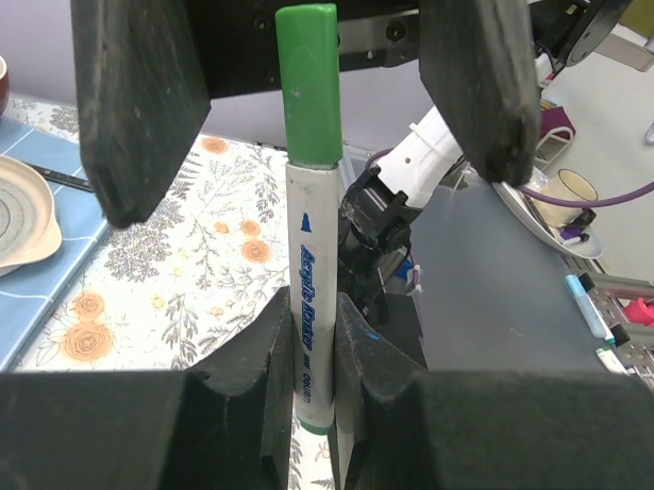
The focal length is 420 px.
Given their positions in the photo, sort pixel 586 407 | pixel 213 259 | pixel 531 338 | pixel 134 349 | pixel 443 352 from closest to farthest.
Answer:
pixel 586 407, pixel 134 349, pixel 213 259, pixel 443 352, pixel 531 338

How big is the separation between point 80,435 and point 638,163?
265.6cm

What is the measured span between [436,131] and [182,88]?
0.391 meters

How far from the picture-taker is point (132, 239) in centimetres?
48.6

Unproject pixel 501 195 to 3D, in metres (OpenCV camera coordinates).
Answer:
(0.356, -0.102, 0.856)

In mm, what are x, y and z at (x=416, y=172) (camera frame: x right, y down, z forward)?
(97, -79, 458)

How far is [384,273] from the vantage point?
1.824 ft

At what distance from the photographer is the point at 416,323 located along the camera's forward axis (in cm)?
55.9

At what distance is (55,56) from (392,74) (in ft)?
1.670

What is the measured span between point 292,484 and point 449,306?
337 millimetres

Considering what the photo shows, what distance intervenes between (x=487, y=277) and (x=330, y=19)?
66.1cm

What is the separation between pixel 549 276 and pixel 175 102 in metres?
0.797

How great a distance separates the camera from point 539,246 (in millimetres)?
805

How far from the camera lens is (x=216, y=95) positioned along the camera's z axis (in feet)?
0.425

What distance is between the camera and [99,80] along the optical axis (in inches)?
2.33

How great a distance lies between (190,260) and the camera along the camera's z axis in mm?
496

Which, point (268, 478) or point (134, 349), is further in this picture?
point (134, 349)

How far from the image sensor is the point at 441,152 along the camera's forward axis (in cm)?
44.2

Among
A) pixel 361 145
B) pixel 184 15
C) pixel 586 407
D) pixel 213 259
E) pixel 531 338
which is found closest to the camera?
pixel 586 407

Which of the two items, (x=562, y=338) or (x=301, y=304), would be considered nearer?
(x=301, y=304)

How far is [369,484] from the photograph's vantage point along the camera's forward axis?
0.061m

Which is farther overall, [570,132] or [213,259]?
[570,132]

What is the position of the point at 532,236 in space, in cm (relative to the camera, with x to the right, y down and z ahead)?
(40.0, -1.7, 81.7)
